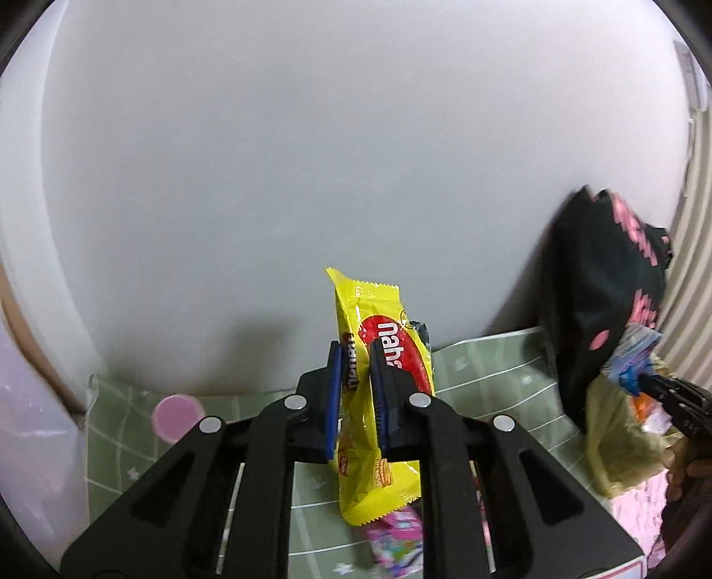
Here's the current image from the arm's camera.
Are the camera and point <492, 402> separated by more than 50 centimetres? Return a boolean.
False
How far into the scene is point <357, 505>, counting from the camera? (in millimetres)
Around 89 millimetres
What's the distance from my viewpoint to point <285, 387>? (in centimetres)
Around 27.7 centimetres
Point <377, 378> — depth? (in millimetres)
Around 94 millimetres
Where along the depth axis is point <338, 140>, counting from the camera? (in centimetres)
Around 15.3 centimetres
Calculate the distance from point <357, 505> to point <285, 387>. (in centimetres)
Around 20.2 centimetres
